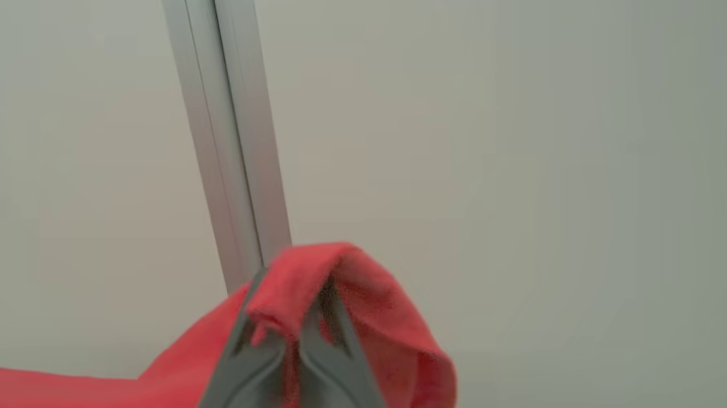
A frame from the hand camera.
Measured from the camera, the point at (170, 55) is 15.1 in away.
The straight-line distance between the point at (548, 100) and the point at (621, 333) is 8.1 in.
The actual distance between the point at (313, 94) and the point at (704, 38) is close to 10.6 in.
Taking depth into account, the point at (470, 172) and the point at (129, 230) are 11.6 in apart.
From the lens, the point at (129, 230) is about 16.7 in away.
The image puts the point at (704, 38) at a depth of 14.7 in.
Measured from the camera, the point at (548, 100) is 15.2 in away.
